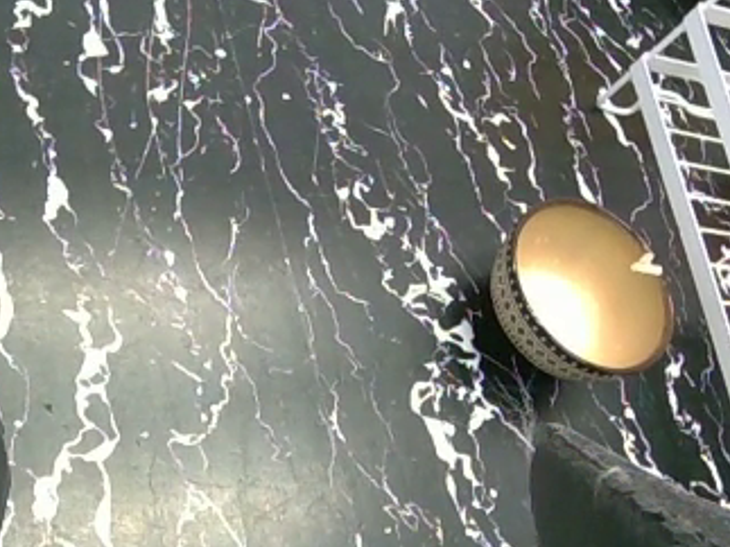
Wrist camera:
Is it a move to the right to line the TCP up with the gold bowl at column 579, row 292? yes
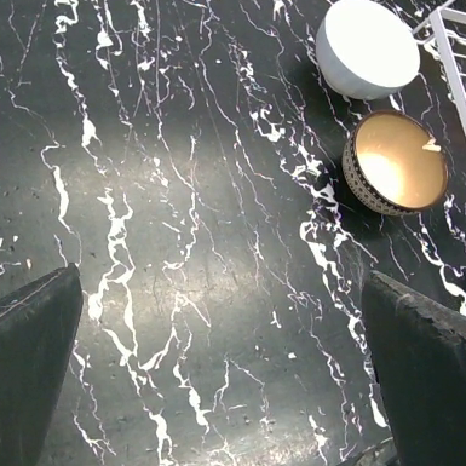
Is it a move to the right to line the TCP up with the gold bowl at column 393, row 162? yes
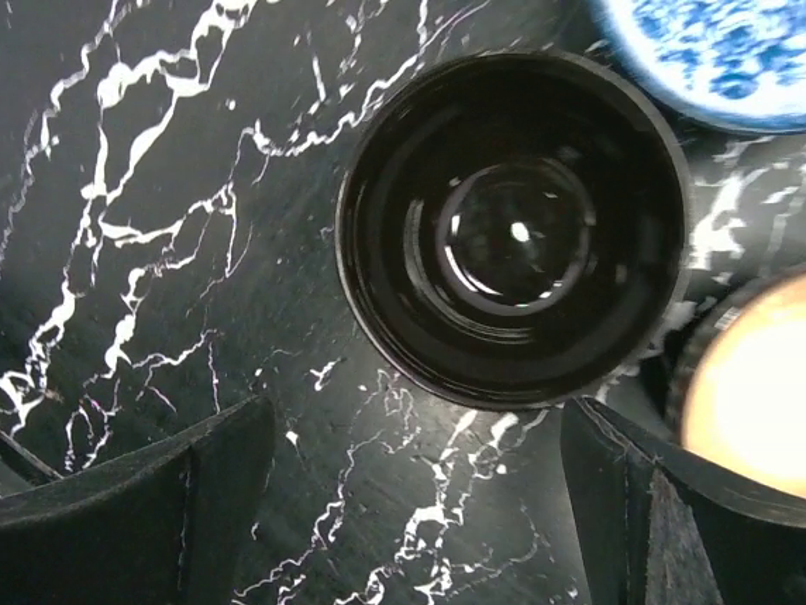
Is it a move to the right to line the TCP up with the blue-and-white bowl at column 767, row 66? yes
